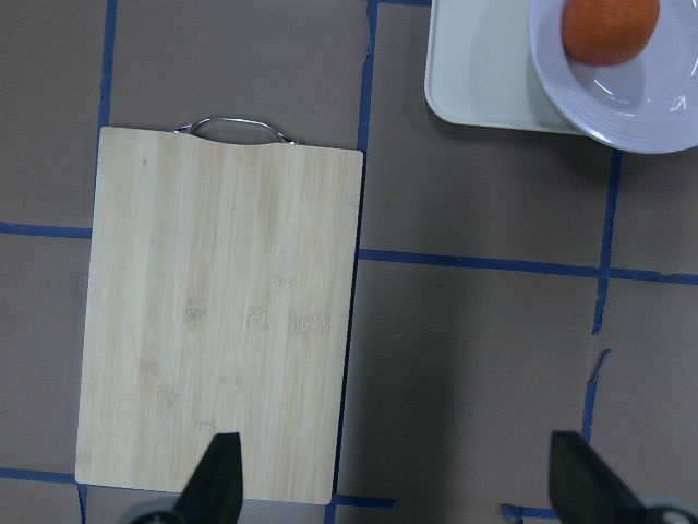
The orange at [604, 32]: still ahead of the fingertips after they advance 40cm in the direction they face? no
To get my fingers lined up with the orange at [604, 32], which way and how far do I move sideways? Approximately 19.2cm to the right.
